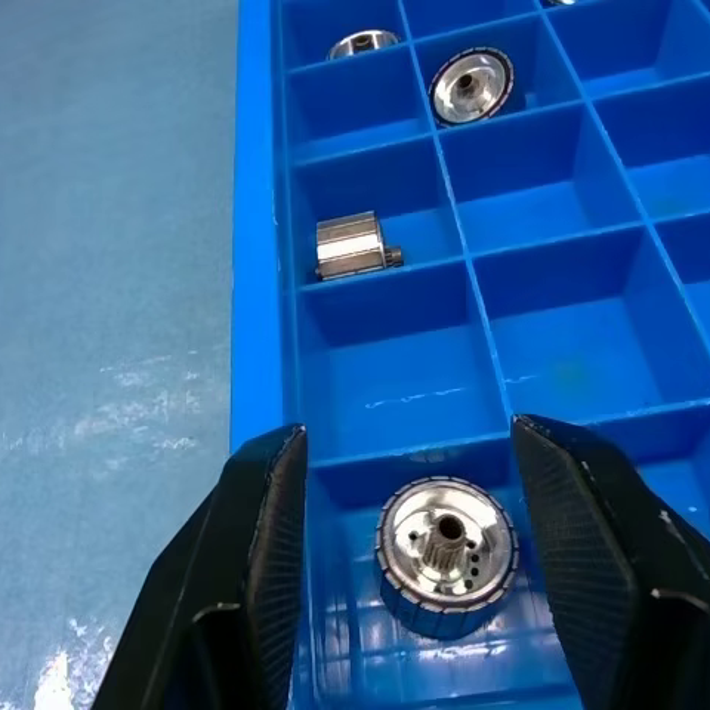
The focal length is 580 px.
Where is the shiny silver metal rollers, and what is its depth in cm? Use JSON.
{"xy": [447, 545], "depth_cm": 13.7}
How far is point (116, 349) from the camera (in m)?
0.224
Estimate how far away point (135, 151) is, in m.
0.285
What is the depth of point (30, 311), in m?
0.242
